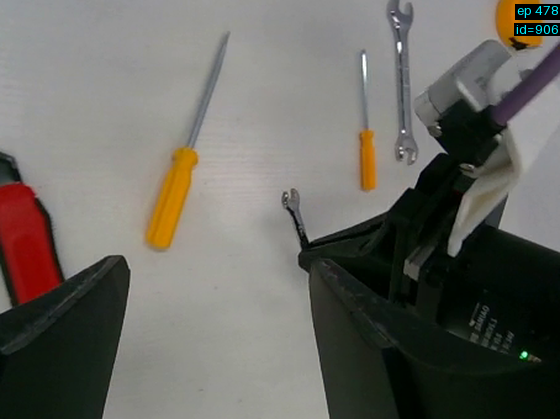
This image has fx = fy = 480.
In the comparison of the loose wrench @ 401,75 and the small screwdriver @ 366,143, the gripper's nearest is the small screwdriver.
